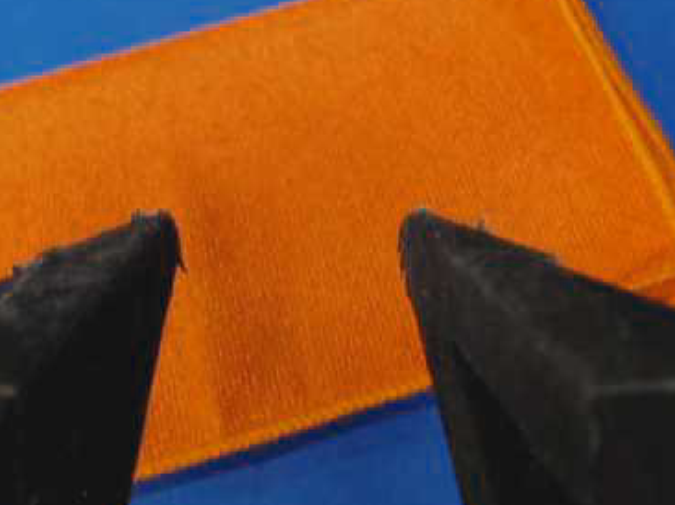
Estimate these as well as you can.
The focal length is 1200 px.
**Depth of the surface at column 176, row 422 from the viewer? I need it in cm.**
About 32.5 centimetres

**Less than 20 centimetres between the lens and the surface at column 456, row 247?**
Yes

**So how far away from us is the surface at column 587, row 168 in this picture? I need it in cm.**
About 36.3 centimetres

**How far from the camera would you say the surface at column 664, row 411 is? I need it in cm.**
About 8.6 centimetres

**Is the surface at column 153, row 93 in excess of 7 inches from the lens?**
Yes

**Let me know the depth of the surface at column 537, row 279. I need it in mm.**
About 121 millimetres

